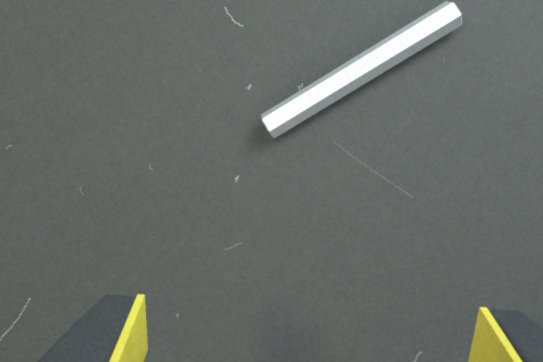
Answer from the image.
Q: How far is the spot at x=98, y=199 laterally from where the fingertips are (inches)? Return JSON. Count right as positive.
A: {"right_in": -3}
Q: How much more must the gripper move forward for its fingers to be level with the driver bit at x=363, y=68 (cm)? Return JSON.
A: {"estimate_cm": 7}
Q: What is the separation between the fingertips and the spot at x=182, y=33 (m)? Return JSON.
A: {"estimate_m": 0.11}
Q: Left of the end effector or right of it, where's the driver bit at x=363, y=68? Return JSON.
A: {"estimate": "right"}
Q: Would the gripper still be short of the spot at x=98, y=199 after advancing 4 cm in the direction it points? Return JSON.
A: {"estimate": true}
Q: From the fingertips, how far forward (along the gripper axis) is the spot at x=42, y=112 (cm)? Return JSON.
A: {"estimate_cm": 9}
